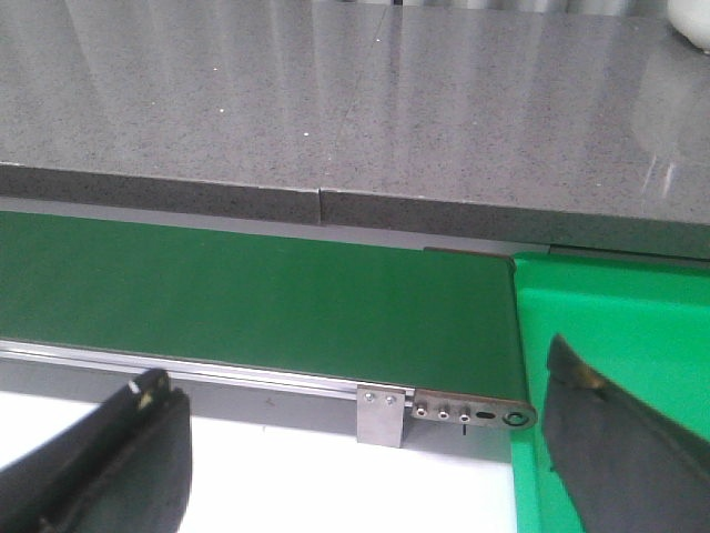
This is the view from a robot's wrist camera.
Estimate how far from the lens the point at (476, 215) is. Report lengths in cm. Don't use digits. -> fifty-one centimetres
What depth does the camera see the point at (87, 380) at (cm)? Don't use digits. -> forty-six centimetres
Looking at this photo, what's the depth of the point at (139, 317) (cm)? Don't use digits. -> forty-two centimetres
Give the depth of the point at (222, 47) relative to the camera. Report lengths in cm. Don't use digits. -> eighty-one centimetres
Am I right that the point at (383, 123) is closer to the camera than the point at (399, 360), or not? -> no
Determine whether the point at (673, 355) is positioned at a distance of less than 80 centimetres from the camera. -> yes
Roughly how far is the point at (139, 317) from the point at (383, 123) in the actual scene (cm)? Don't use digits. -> thirty-five centimetres
